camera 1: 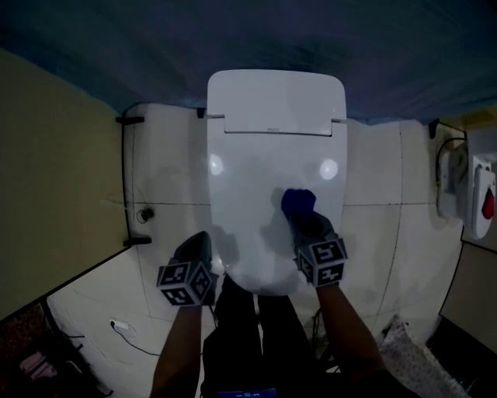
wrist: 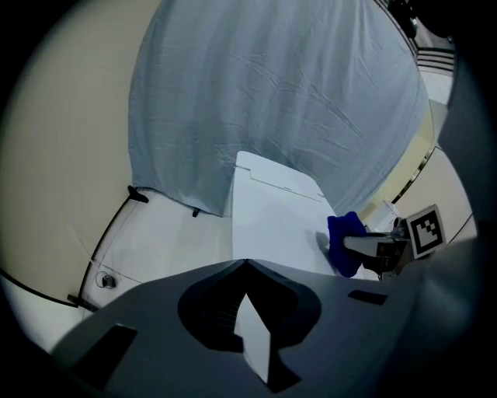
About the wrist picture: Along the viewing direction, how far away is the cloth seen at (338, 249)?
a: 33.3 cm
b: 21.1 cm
b
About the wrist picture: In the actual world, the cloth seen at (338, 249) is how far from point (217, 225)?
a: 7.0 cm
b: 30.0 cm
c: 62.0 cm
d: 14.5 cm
c
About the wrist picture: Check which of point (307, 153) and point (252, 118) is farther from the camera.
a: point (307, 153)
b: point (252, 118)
a
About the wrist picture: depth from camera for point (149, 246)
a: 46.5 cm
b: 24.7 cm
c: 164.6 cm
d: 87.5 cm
a
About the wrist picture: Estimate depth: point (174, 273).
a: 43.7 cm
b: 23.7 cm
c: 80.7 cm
a
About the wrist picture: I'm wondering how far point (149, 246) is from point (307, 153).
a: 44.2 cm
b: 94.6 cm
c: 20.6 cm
b
